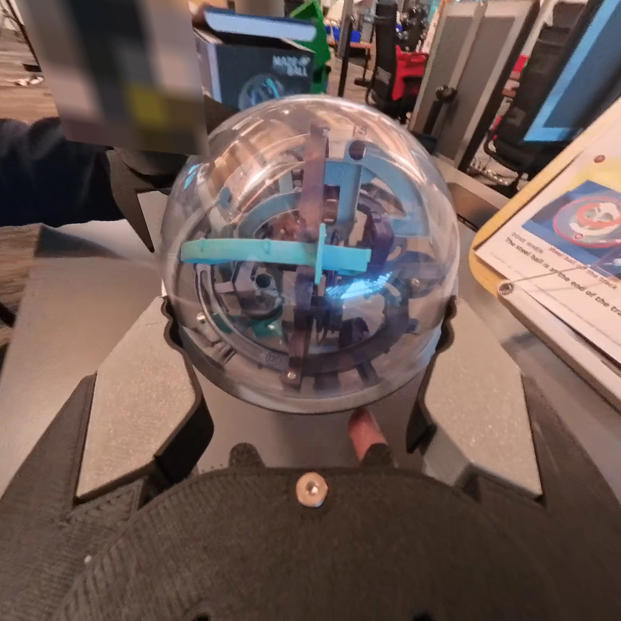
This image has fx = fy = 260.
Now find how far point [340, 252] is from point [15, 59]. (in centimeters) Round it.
The distance is about 647 cm.
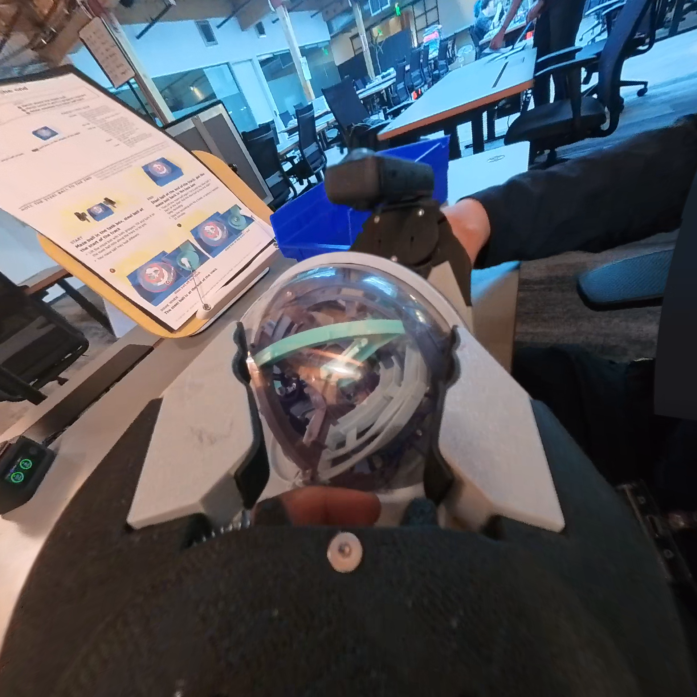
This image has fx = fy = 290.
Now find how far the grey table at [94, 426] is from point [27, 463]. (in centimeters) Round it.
The distance is about 7 cm.
